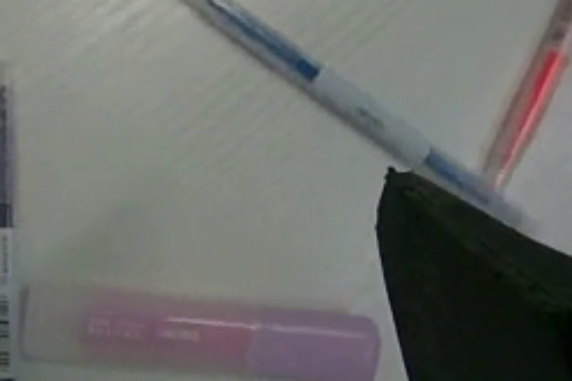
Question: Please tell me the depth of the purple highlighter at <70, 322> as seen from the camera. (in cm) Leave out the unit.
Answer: 29.5

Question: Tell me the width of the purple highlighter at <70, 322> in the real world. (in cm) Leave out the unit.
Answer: 2.3

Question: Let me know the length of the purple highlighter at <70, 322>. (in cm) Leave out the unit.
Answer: 12.3

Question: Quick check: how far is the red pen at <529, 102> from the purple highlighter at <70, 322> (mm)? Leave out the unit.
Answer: 180

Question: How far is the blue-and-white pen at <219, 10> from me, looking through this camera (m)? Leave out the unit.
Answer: 0.303

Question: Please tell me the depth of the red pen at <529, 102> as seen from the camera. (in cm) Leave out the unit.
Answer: 32.2

